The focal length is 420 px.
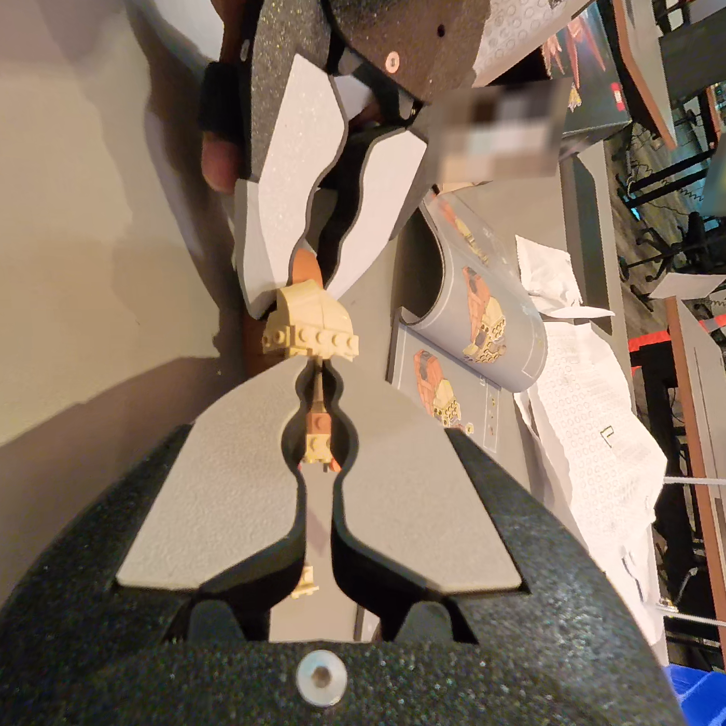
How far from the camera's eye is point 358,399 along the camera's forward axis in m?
0.10

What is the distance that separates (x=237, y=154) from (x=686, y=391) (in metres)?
1.73

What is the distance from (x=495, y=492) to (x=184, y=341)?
0.14 m

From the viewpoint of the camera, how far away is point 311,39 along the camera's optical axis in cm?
14.1

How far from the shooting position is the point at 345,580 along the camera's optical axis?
0.07 m

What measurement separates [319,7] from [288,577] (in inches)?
6.45

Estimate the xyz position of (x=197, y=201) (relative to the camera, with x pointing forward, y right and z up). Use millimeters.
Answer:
(195, -79, 75)

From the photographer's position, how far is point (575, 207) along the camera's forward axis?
595 mm

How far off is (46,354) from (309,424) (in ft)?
0.32

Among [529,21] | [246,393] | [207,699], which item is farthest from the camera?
[529,21]

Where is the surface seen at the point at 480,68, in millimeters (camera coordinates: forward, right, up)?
(350, 87, 224)

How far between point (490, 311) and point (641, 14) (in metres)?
3.00

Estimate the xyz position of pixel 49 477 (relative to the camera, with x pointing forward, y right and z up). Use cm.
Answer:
(13.0, -10.8, -4.0)

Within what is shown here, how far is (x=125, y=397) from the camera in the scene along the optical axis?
0.15m

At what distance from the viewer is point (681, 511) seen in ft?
5.00

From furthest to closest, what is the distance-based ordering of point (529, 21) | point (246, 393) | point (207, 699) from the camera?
point (529, 21)
point (246, 393)
point (207, 699)

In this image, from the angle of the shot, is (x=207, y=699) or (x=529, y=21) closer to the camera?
(x=207, y=699)

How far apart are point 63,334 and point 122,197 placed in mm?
65

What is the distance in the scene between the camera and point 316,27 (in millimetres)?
141

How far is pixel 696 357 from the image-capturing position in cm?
165.4

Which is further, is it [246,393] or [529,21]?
[529,21]

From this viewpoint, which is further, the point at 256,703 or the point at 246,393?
the point at 246,393

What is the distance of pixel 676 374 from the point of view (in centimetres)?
152.8
